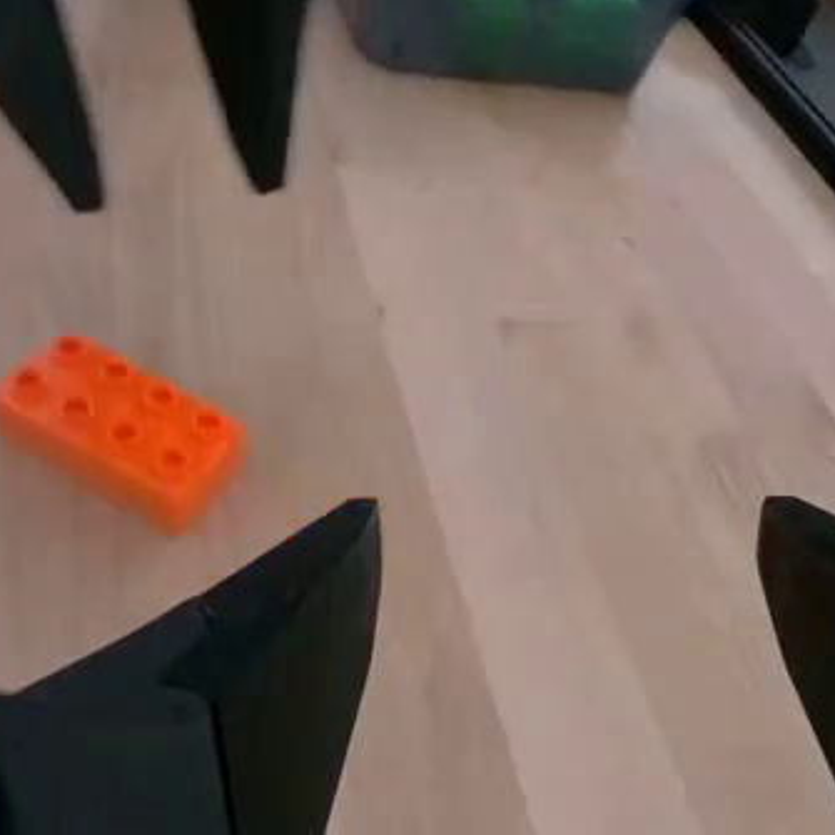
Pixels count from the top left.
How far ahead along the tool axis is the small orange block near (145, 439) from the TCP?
approx. 4.2 in
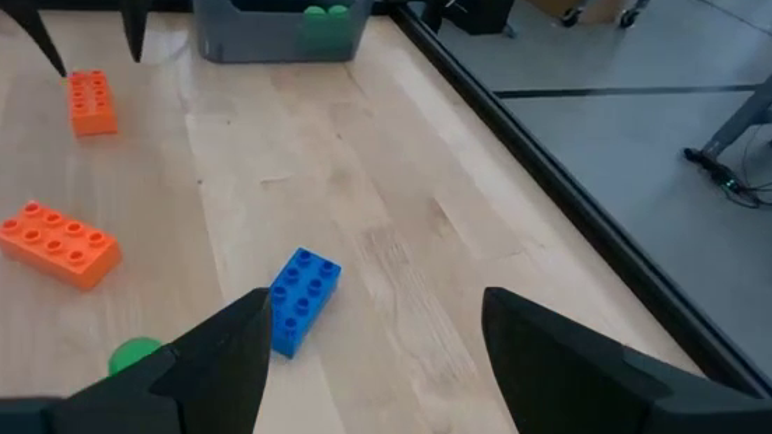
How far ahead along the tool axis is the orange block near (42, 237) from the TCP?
approx. 5.9 in
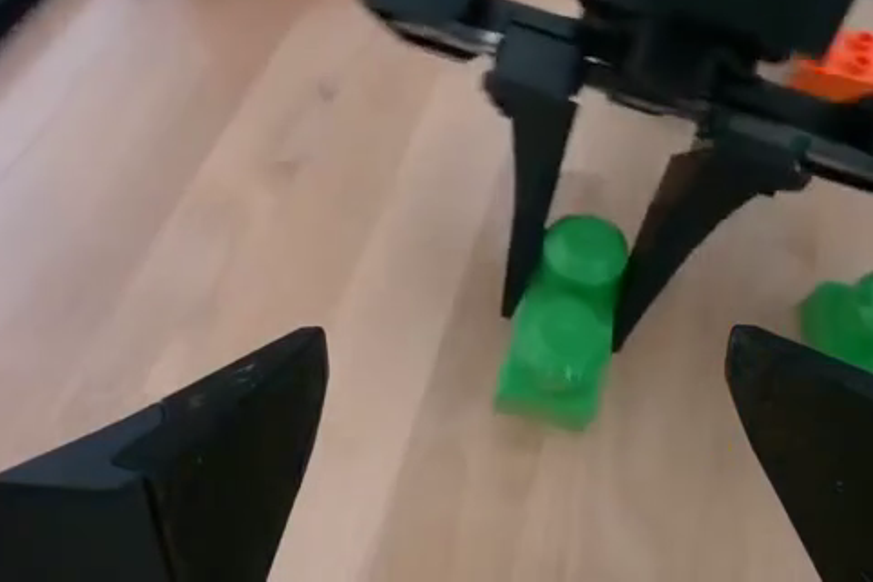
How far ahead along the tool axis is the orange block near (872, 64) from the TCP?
approx. 6.9 in
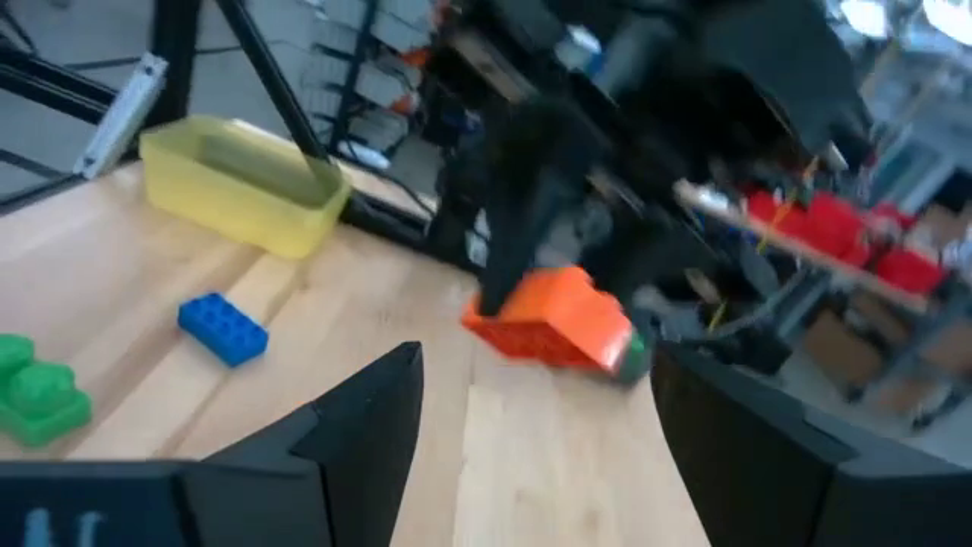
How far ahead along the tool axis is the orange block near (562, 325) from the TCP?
approx. 1.6 in
